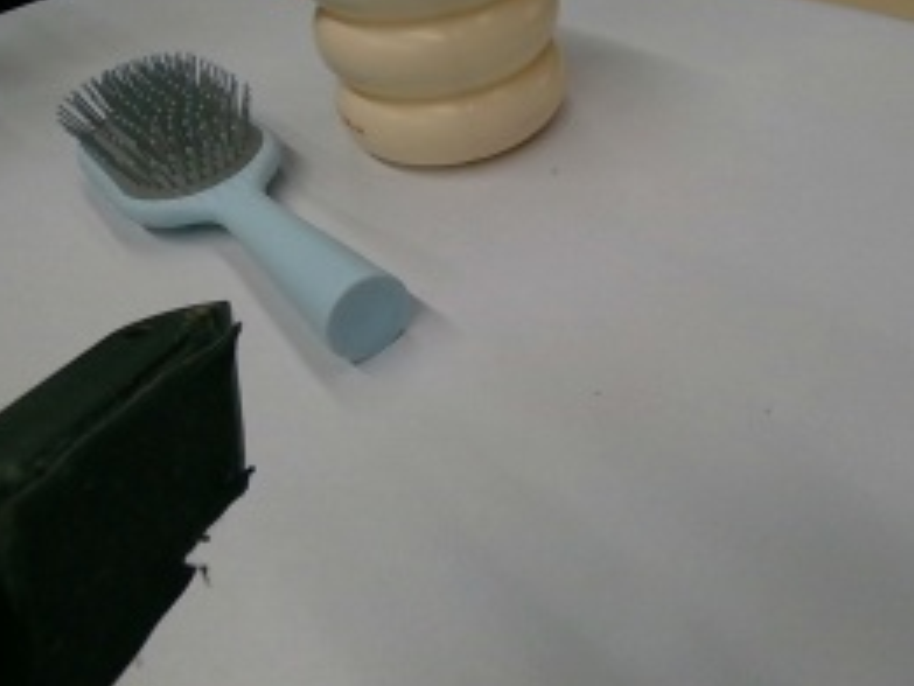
Vertical direction in the photo, the brush handle at x=351, y=299 to the hairbrush at x=176, y=155: up.
The photo shows the hairbrush at x=176, y=155, relative to the brush handle at x=351, y=299, on the left.
